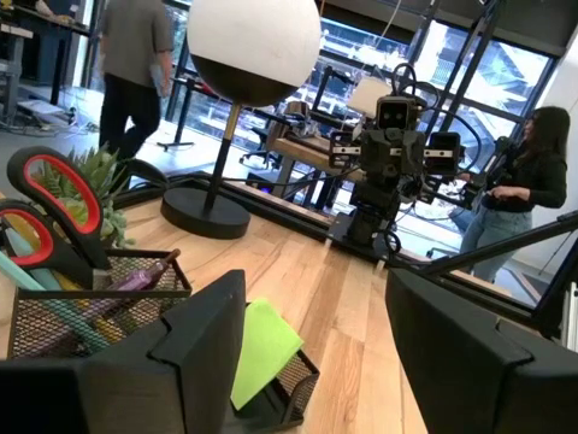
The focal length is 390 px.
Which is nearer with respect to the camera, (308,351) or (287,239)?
(308,351)

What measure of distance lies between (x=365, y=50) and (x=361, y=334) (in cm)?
476.9

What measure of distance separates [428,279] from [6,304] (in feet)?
2.15

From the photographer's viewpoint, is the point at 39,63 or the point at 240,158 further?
the point at 39,63

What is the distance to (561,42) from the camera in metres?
4.14

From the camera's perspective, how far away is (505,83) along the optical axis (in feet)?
14.06

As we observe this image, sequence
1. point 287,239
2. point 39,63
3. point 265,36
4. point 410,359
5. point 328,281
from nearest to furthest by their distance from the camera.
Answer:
point 410,359
point 265,36
point 328,281
point 287,239
point 39,63

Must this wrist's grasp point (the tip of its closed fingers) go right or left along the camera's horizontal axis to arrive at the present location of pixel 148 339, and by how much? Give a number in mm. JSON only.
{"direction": "left", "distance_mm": 32}

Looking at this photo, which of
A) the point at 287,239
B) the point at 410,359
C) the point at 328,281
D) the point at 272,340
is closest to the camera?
the point at 410,359

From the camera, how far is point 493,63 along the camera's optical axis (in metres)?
4.31

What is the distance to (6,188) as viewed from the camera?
7.832ft

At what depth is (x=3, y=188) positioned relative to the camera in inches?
93.00

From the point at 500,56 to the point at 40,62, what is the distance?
5.05 metres

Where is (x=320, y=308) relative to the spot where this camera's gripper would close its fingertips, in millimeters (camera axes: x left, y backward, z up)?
(-34, -407, -100)

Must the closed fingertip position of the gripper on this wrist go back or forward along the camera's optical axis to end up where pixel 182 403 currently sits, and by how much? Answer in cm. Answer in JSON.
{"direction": "back", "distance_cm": 5.1}

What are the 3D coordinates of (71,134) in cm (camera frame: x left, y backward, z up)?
(214.6, -380.3, 81.3)

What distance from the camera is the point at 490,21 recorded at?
4.34 meters

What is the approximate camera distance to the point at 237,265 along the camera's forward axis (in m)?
0.56

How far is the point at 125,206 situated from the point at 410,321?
602 mm

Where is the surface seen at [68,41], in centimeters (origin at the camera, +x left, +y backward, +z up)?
(247.0, -430.1, 195.7)

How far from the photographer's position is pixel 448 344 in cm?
7.5

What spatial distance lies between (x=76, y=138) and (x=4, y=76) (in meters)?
0.74

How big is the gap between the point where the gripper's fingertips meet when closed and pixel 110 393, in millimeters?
76

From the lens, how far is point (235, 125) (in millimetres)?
621

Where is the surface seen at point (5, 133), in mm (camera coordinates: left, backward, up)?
(2438, -3291, 719)

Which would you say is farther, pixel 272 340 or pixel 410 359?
pixel 272 340

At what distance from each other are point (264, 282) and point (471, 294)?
0.44 m
